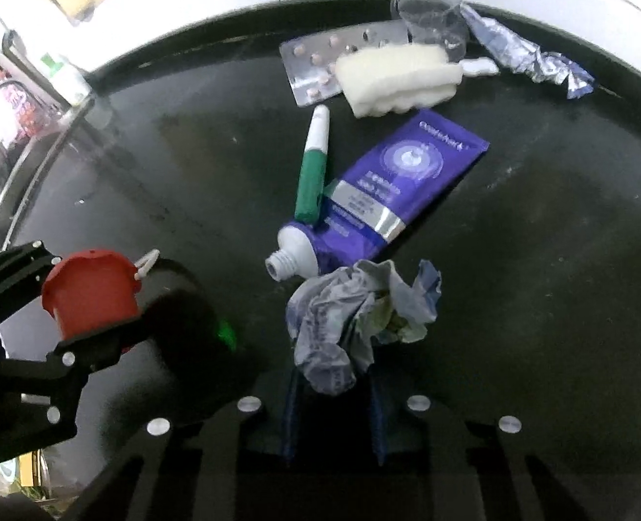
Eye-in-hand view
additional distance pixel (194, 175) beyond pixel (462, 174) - 0.052 metres
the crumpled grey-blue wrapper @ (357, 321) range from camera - 0.092 metres
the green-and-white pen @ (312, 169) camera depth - 0.159 metres
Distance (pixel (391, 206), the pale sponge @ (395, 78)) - 0.092 metres
